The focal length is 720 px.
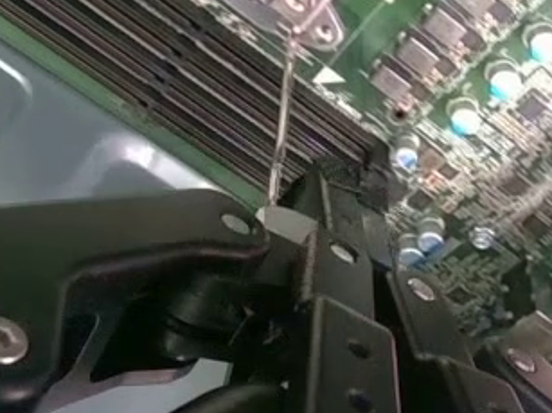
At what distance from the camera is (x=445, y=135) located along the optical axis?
0.21 m

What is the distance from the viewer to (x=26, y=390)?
0.07m

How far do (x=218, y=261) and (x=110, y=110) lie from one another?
132mm

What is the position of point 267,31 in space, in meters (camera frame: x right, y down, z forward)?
(-0.002, -0.048, 0.199)

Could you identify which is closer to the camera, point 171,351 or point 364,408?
point 364,408

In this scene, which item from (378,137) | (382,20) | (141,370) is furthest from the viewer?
(378,137)

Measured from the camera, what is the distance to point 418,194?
8.81 inches

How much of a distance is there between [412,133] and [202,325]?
0.12 m

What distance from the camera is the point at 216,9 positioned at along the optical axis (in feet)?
0.65

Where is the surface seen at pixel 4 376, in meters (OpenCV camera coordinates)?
(-0.025, 0.016, 0.066)

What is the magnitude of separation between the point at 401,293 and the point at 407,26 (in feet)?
0.32

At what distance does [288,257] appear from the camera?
120 mm

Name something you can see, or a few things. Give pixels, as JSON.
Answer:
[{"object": "thin wire lever", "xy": [283, 108]}]

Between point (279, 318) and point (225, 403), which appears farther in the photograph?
point (279, 318)

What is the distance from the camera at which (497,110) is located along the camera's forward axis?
20.4 cm

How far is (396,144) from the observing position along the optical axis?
21.3 cm

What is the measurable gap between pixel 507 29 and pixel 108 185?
0.13 m

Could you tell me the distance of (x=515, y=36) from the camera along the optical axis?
7.51 inches
